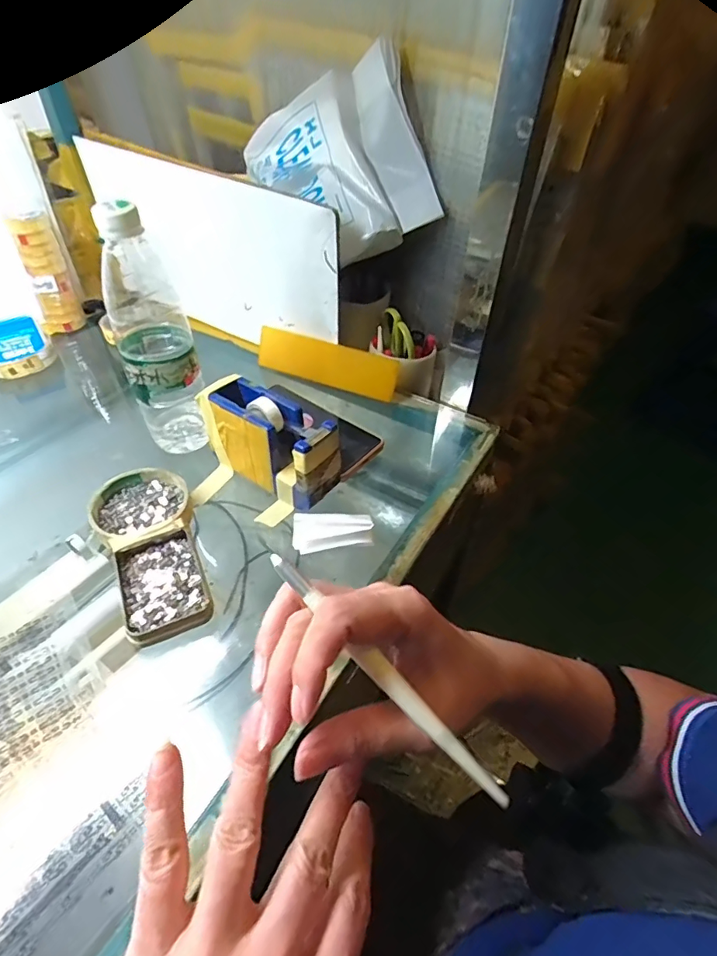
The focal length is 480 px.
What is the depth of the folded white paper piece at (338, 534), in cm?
41.6
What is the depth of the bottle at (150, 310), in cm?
44.5
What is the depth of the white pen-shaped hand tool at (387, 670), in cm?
20.7
